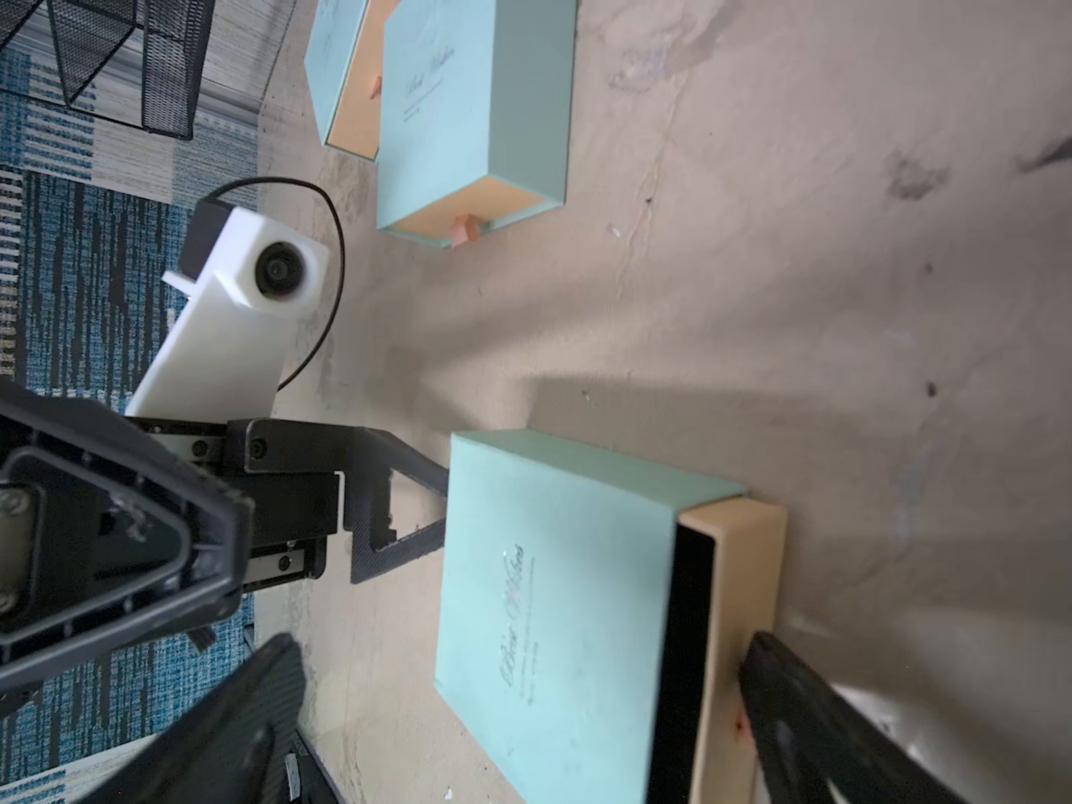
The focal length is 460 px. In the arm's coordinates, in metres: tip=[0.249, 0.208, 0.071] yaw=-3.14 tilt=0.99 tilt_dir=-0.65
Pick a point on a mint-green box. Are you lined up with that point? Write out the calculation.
Mint-green box: pixel (476, 57)
Spot straight below the gripper: (606, 627)
Error right in the picture ≈ -0.049 m
Error up in the picture ≈ 0.164 m
Picture right, in the arm's axes = (cos(yaw), sin(yaw)) = (cos(-3.14), sin(-3.14)) = (-1.000, -0.002)
Picture up, in the arm's axes = (-sin(yaw), cos(yaw)) = (0.002, -1.000)
Move = error right × picture right + error up × picture up = -0.049 × (-1.000, -0.002) + 0.164 × (0.002, -1.000) = (0.049, -0.164) m
Goal = tip + move = (0.249, 0.208) + (0.049, -0.164) = (0.298, 0.044) m
Length of the move = √(0.049² + (-0.164)²) = 0.171 m
Lined up (within 0.02 m)? 0.171 ≥ 0.02, so no
